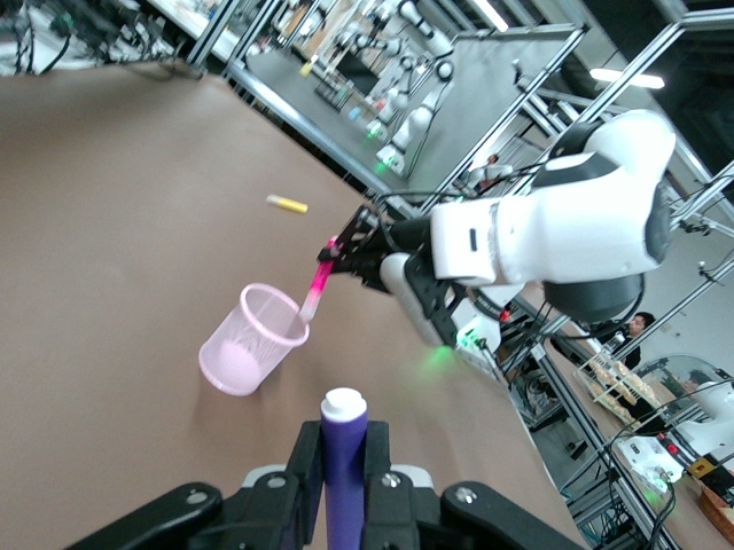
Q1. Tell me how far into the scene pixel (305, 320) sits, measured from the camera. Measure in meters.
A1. It's 0.522 meters away.

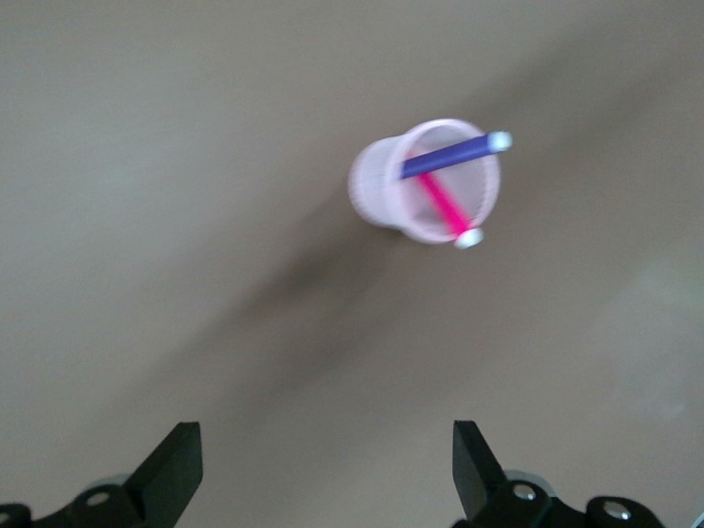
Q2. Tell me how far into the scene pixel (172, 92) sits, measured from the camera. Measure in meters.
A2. It's 0.331 meters away.

